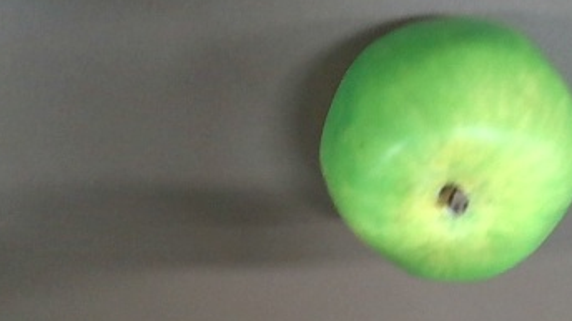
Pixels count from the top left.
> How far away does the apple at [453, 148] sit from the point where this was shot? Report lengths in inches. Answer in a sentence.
The estimated depth of the apple at [453, 148] from the camera is 6.7 in.
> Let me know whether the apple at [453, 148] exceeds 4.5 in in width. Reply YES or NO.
NO
